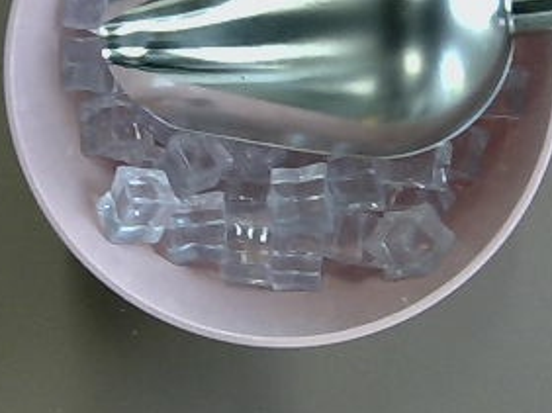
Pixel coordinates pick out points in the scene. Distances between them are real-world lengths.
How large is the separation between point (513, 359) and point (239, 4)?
205mm

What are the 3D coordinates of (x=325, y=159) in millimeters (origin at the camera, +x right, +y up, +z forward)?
(20, 18, 353)

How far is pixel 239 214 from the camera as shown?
1.193ft

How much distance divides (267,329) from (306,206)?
5.4cm

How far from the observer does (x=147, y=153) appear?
36.2cm

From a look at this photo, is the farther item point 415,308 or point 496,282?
point 496,282

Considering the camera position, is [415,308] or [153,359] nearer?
[415,308]

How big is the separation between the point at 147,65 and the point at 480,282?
0.597 feet

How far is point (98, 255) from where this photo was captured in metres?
0.33

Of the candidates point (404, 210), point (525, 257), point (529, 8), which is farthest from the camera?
point (525, 257)

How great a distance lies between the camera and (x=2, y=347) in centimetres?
42.6

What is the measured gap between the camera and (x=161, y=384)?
1.379 feet

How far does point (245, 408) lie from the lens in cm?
41.7

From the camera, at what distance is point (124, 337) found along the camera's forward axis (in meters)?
0.42

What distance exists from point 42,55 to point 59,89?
1.6cm

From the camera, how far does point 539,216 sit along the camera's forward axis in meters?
0.41

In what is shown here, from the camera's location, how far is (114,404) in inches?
16.60

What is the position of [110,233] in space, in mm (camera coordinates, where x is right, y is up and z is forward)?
(-63, -10, 348)

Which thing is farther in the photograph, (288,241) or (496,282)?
(496,282)

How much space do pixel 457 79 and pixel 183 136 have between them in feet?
0.36

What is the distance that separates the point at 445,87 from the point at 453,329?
0.467ft

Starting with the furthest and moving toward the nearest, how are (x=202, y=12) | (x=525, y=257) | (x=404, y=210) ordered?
1. (x=525, y=257)
2. (x=404, y=210)
3. (x=202, y=12)

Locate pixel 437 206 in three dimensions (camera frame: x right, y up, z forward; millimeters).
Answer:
(64, 0, 357)
